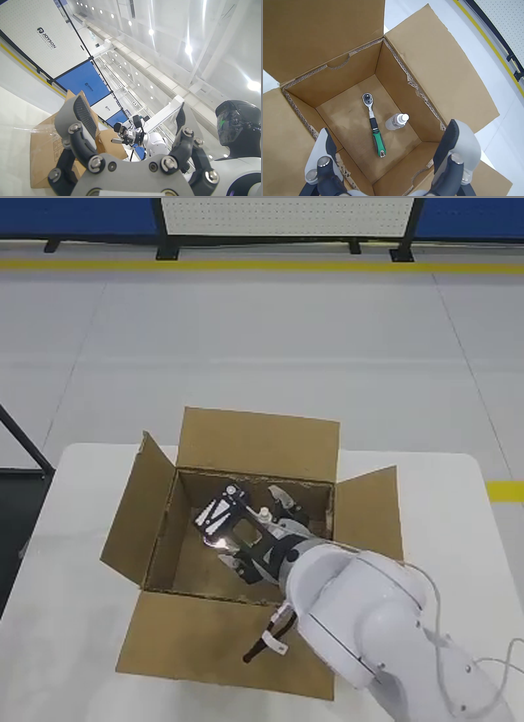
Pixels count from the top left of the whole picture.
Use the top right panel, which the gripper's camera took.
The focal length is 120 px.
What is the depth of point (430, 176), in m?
0.244
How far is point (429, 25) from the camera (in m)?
0.256
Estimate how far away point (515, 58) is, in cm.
161.1
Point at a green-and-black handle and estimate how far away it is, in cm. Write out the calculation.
Position in the image: (374, 128)
Endpoints: (366, 93), (382, 157)
Span in pixels = sqrt((382 - 366)^2 + (157 - 93)^2) = 66 px
Physical span: about 20.1 cm
Depth = focal length * physical span / span in pixels = 120 * 20.1 / 66 = 36.5 cm
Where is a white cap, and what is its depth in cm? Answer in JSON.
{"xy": [404, 118], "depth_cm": 27.6}
